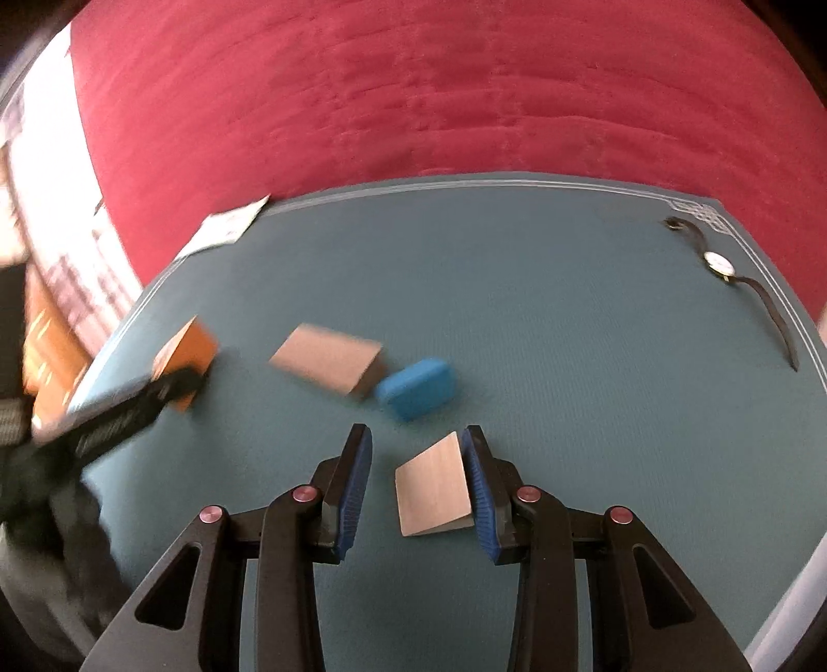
Query: Where the wristwatch is the reference, is the brown block at column 432, row 488 right or left of it in the photo?
Result: left
Query: In the camera view, which way is the orange block at column 194, row 346 from the wristwatch: left or right?
Result: left
Query: Is the blue block at column 420, row 388 too wide to fit between the fingers when they open to 0.018 m?
Result: yep
Query: Up or down in the image: which way must the orange block at column 194, row 346 move to reach the wristwatch?
Result: up
Query: To place the wristwatch at the blue block at column 420, row 388, which direction across the image would it travel, left or right?
Result: left
Query: In the image, to move the brown block at column 432, row 488 to the orange block at column 194, row 346, is the direction down or up?
Result: up
